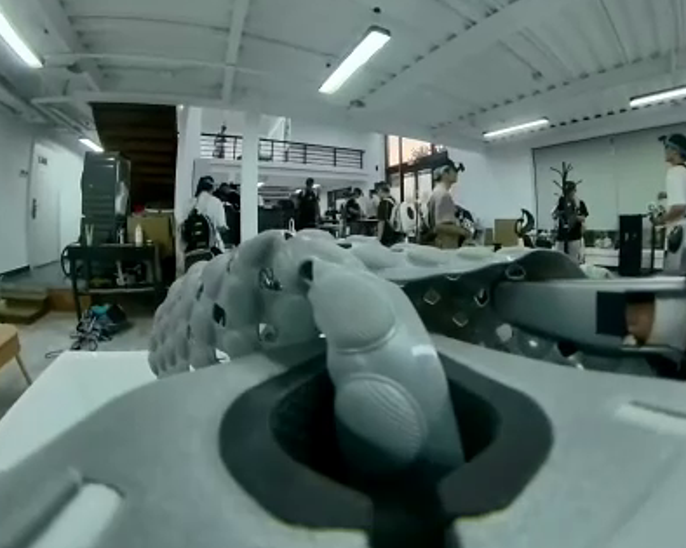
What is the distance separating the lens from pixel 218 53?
193.1 centimetres

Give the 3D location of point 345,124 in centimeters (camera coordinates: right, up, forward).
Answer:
(-0.3, 226.2, 356.1)

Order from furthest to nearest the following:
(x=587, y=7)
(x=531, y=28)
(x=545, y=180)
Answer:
(x=545, y=180) > (x=531, y=28) > (x=587, y=7)

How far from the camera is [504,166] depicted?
456.9 cm

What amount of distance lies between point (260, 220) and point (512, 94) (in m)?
4.043

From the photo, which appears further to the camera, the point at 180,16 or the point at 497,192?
the point at 497,192

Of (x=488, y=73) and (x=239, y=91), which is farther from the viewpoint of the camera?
(x=239, y=91)

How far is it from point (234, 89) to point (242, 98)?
16.3cm

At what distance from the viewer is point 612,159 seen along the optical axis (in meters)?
2.973

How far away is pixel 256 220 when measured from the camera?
330.9 cm

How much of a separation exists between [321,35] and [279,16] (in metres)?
0.438

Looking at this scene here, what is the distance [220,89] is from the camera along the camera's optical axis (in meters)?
2.653

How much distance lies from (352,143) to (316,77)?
2708mm

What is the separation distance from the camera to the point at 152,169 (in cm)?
370.2

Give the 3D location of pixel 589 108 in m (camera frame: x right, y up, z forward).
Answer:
(3.965, 2.421, 2.544)

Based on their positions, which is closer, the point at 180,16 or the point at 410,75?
the point at 180,16

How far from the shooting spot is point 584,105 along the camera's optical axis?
2.475 meters

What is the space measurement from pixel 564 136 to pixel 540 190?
1.221 metres

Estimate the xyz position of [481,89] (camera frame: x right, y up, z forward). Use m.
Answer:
(1.808, 2.353, 2.561)

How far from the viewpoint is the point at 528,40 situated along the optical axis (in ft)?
4.720

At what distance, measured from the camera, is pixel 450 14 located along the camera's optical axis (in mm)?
1323

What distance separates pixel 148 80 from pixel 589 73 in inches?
211.26

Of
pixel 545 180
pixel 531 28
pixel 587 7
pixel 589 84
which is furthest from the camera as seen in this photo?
pixel 545 180
